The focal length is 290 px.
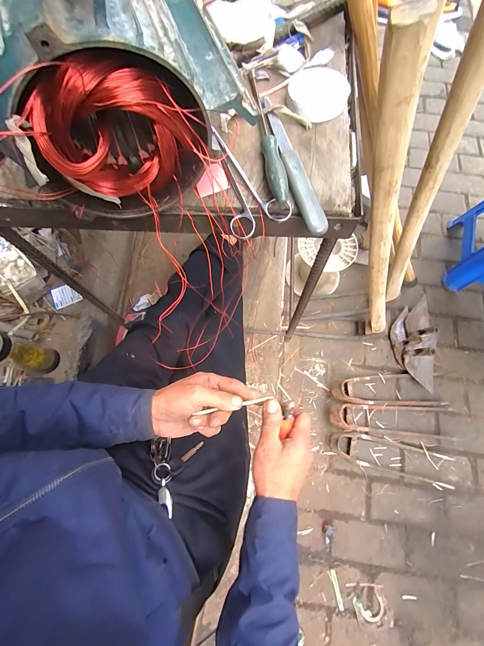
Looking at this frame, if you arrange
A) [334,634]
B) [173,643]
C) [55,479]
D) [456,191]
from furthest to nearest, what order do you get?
1. [456,191]
2. [334,634]
3. [173,643]
4. [55,479]

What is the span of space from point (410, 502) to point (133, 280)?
1213mm

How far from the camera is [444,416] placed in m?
1.055

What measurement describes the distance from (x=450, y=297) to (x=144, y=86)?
1.365m

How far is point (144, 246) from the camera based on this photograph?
105.4 cm

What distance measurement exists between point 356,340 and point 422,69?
965 millimetres

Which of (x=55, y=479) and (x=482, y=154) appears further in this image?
(x=482, y=154)

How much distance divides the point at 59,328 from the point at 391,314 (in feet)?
3.859

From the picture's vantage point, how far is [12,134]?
0.194 m

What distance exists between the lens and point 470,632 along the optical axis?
87.2 centimetres

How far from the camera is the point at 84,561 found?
222 millimetres

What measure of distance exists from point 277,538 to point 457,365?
3.711 ft

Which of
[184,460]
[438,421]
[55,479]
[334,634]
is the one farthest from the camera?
[438,421]

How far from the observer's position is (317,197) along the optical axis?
0.345 meters

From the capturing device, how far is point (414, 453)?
3.325 feet

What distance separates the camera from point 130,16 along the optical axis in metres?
0.197

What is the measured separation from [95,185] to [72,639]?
0.348m

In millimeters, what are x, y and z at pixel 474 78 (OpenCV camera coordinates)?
(273, -288, 336)

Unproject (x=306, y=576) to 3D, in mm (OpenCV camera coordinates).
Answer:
(200, 786, 888)

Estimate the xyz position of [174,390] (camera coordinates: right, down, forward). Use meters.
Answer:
(-0.087, 0.088, 0.371)

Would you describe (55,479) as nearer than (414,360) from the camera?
Yes

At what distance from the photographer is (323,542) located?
0.925 meters
